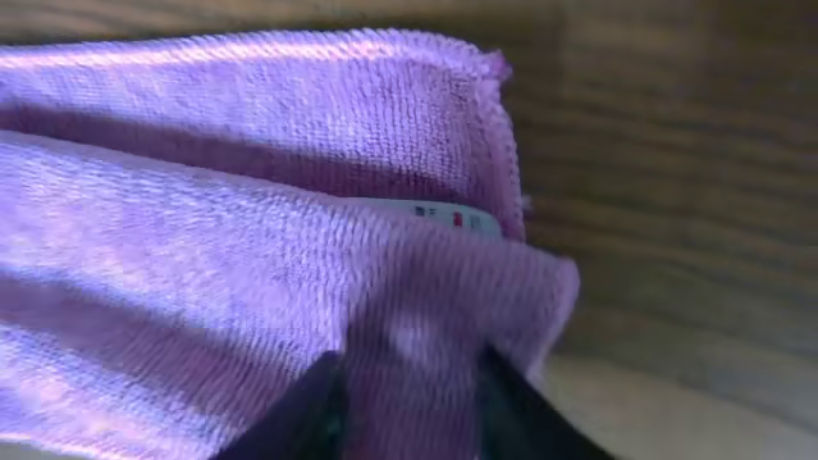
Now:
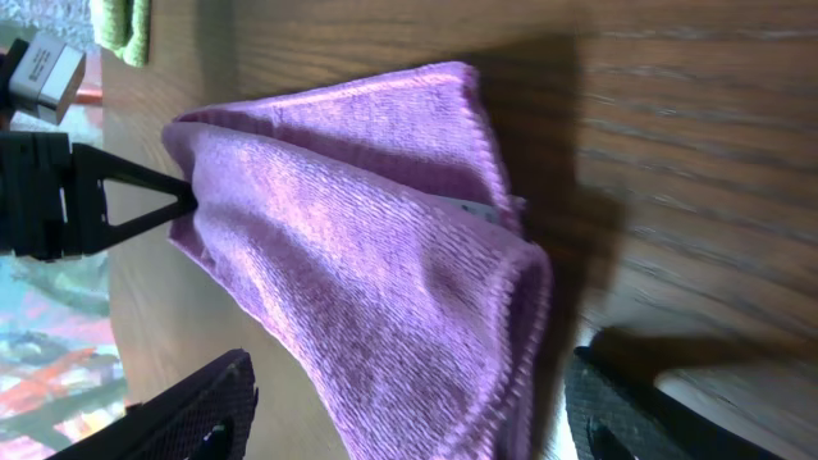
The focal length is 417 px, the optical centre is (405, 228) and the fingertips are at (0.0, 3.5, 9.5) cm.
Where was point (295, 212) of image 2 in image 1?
[98, 251]
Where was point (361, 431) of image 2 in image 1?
out of view
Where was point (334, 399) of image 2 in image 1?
out of view
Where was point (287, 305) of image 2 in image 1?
[122, 390]
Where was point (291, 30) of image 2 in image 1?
out of view
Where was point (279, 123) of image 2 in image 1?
[6, 99]
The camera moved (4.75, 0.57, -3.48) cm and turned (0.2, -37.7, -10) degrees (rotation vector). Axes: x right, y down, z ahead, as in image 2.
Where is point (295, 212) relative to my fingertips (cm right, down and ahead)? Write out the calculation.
Match in image 1: (98, 251)
Lens distortion: small
Without the rotation = (98, 251) rotated by (-0.2, 37.7, 10) degrees = (414, 226)
Shift in x = 414 - 295 = 119 px
Pixels from centre = 414 - 405 = 9 px
Depth = (focal length * move right - pixels from centre * move ahead) / shift = (417 * 4.75 - 9 * (-3.48)) / 119 = (1980.75 - (-31.32)) / 119 = 2012.07 / 119 = 16.9 cm
Right of the camera = (x - centre x) * depth / focal length = (295 - 405) * 16.9 / 417 = -4.5 cm
Down from the camera = (y - centre y) * depth / focal length = (212 - 228) * 16.9 / 417 = -0.6 cm
Offset = (right, down, depth) - fingertips = (-4.5, -0.6, 16.9) - (0.0, 3.5, 9.5) = (-4.5, -4.1, 7.4) cm
Would closing now pinch that exact spot? no
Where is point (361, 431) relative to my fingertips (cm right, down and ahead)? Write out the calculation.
Match in image 1: out of view, so can't triangulate
Estimated depth ~ 11.9 cm
Right of the camera = (x - centre x) * depth / focal length = (361 - 405) * 11.9 / 417 = -1.3 cm
Down from the camera = (y - centre y) * depth / focal length = (431 - 228) * 11.9 / 417 = 5.8 cm
Offset = (right, down, depth) - fingertips = (-1.3, 5.8, 11.9) - (0.0, 3.5, 9.5) = (-1.3, 2.3, 2.4) cm
Would closing now pinch that exact spot? no
